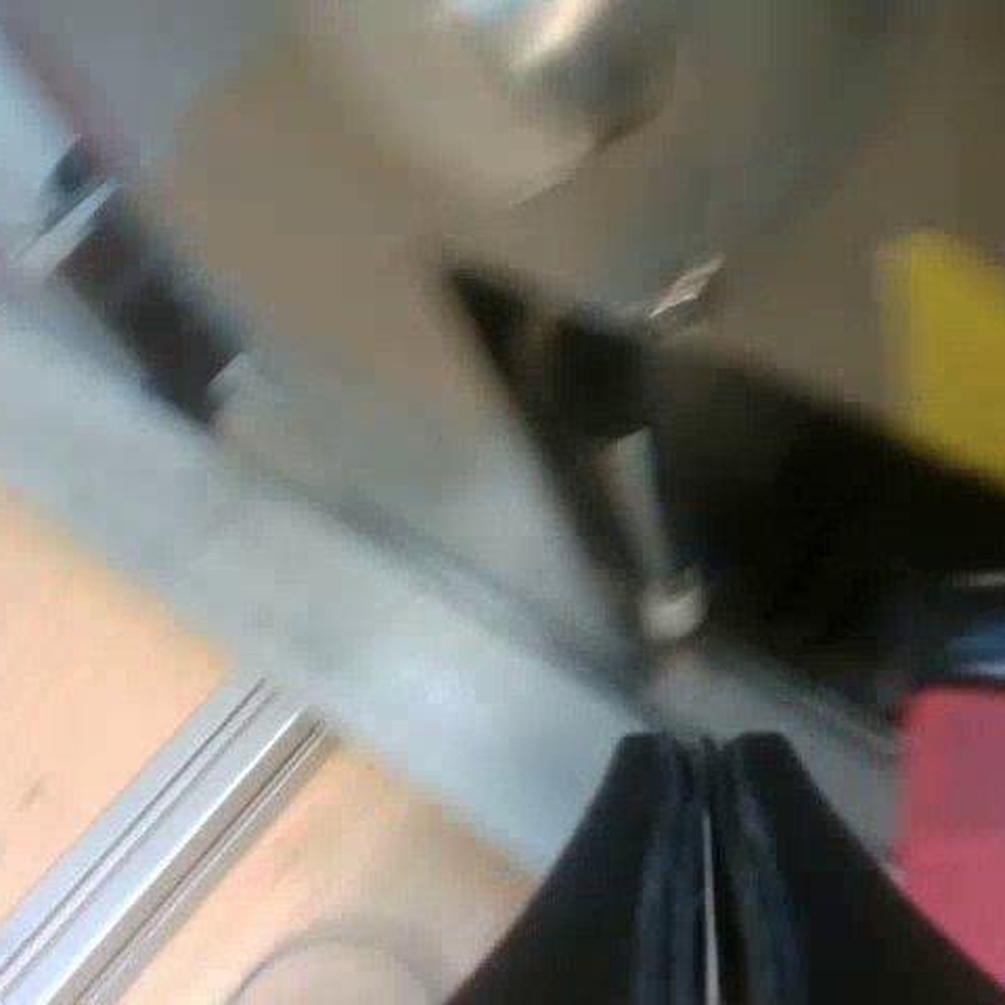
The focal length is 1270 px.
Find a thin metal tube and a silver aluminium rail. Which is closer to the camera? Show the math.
Thin metal tube: pixel (648, 524), depth ≈ 29.1 cm
Silver aluminium rail: pixel (151, 869), depth ≈ 36.9 cm
Compare the depths: 29.1 < 36.9
Closer to the camera: thin metal tube
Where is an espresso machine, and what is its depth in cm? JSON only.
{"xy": [392, 315], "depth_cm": 25.9}
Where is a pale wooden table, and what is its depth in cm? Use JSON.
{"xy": [99, 691], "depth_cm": 43.1}
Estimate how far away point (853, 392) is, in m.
0.178
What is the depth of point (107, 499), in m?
0.413
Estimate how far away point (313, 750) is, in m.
0.402
